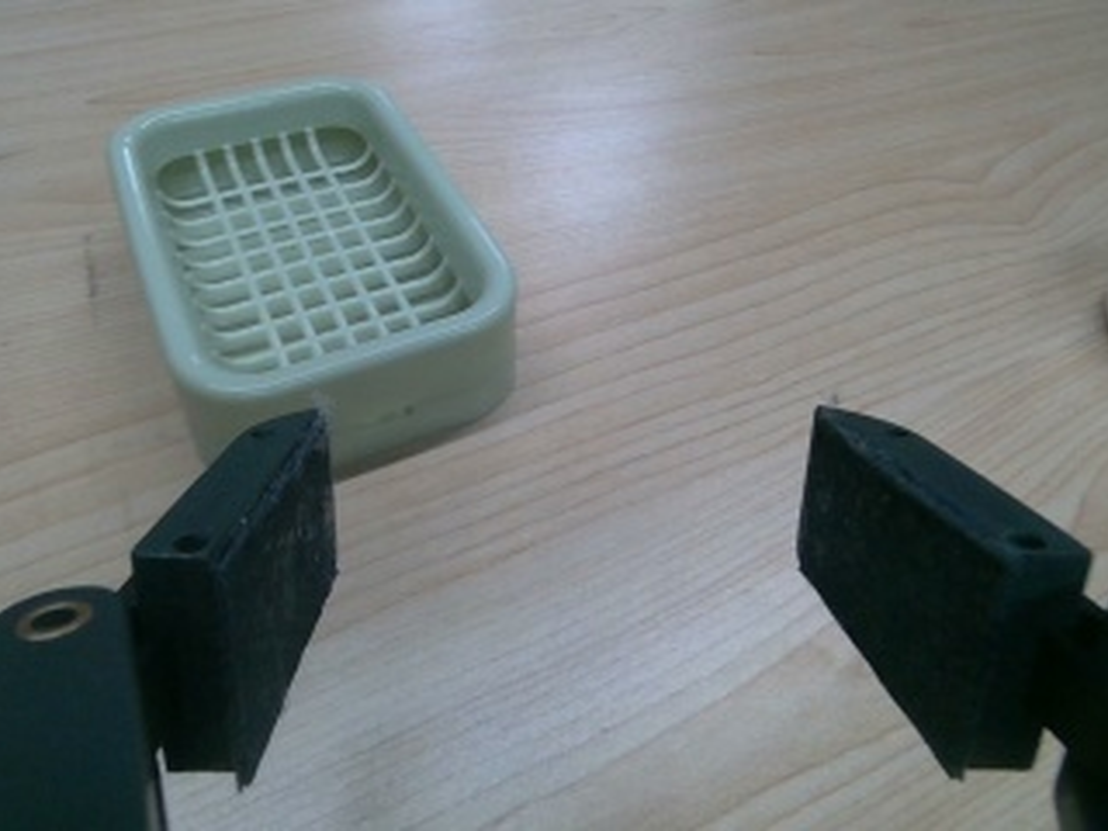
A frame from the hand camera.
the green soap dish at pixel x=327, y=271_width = 8 cm
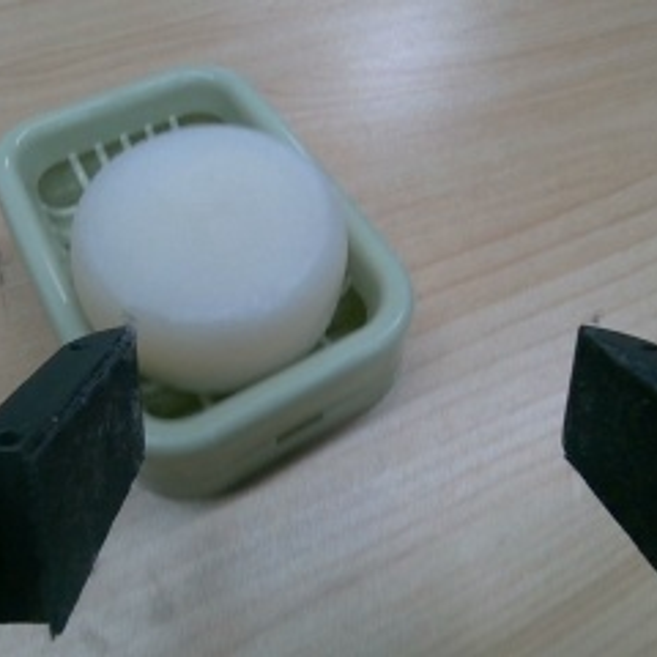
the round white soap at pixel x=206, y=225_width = 6 cm
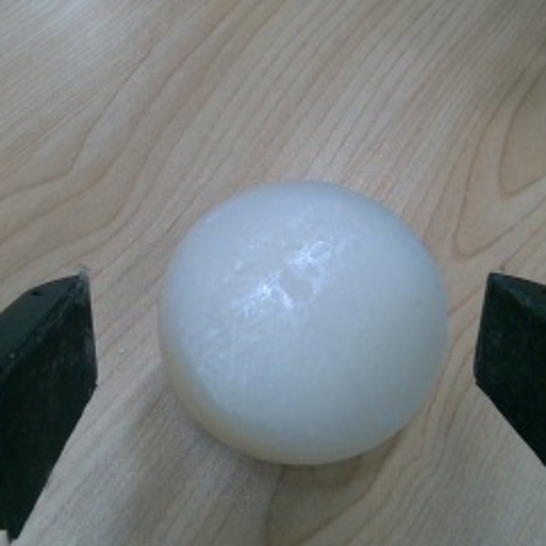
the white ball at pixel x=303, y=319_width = 6 cm
